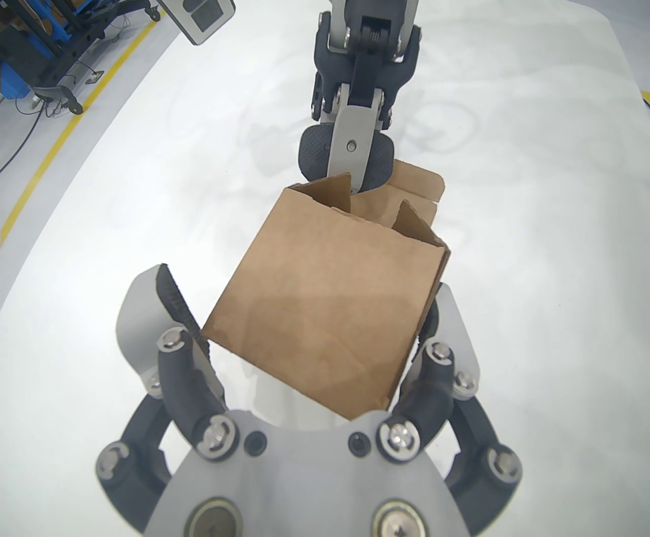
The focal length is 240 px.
camera range to the spot at (x=128, y=179): 24.5 cm
distance from the spot at (x=278, y=251) to the spot at (x=128, y=179): 23.8 cm
camera-to-spot at (x=399, y=365) distance: 9.1 cm
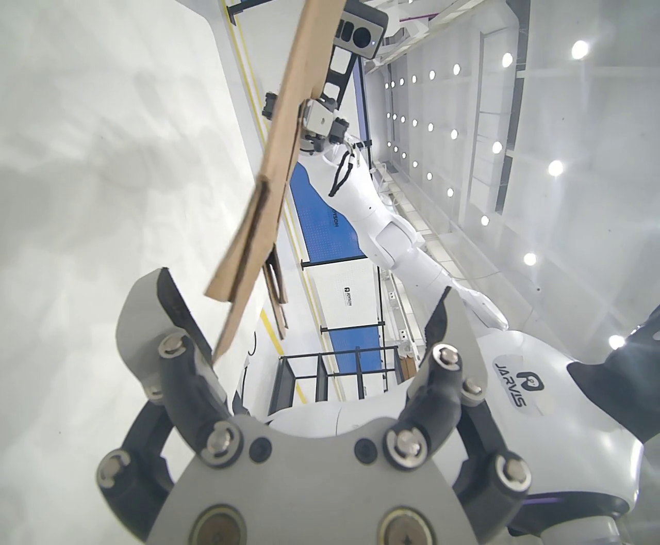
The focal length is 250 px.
camera range to the spot at (x=66, y=291): 18.7 cm
distance from the spot at (x=531, y=410) to the spot at (x=454, y=36): 601.0 cm
camera-to-spot at (x=162, y=139) distance: 32.0 cm
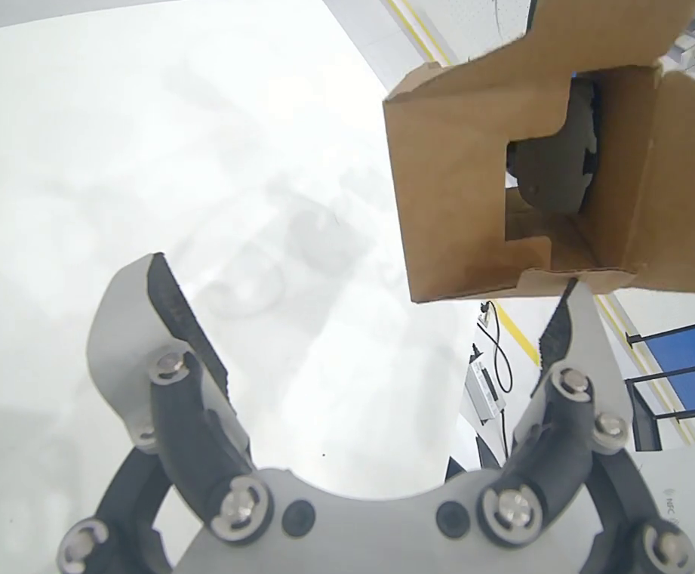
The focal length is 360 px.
camera range to the spot at (x=189, y=328): 10.3 cm
distance from the spot at (x=313, y=289) to the spot at (x=530, y=276): 28.4 cm
camera-to-spot at (x=313, y=289) distance: 38.7 cm
